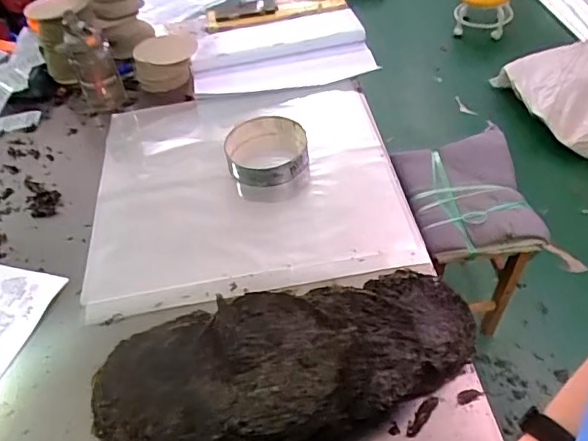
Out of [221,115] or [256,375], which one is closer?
[256,375]

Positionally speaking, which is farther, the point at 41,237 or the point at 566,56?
the point at 566,56

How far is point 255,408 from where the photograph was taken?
0.66m

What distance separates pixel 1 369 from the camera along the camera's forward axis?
2.875 ft

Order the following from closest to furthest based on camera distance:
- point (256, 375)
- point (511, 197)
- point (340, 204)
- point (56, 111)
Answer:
point (256, 375)
point (340, 204)
point (511, 197)
point (56, 111)

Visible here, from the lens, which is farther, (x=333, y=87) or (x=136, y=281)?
(x=333, y=87)

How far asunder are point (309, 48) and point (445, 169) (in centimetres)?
47.7

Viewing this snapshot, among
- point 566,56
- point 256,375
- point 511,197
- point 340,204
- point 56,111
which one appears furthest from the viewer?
point 566,56

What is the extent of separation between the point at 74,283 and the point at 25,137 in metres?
0.56

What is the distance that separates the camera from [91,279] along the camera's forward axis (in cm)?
96.5

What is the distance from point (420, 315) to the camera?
82.6 cm

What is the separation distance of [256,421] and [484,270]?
97.7 centimetres

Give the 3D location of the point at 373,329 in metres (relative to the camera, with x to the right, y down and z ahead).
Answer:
(0.119, 0.163, 0.789)

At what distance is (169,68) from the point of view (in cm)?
140.0

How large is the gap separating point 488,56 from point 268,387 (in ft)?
6.52

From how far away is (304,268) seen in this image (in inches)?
37.76

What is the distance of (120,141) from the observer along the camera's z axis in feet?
4.34

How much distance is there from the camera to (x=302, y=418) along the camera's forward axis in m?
0.66

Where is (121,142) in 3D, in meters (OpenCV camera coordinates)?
(-0.434, -0.196, 1.324)

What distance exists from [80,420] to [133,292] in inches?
9.09

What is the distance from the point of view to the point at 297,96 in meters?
1.27

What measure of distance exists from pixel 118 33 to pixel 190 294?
96.8 cm

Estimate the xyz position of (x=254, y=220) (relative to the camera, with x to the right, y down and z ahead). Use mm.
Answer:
(-79, 1, 1063)
